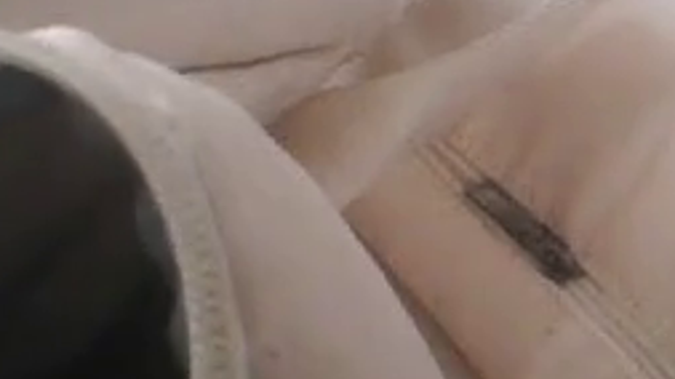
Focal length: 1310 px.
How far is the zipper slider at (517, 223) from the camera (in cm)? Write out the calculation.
Physical span ~ 4.0 cm
Edges: (473, 180), (575, 278)
Span in the image = sqrt((575 - 473)**2 + (278 - 180)**2) = 141 px
Distance from the camera = focal length * physical span / span in the image = 1310 * 4.0 / 141 = 37.2 cm
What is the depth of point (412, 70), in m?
0.343
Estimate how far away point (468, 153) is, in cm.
37.1
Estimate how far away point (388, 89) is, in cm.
34.0
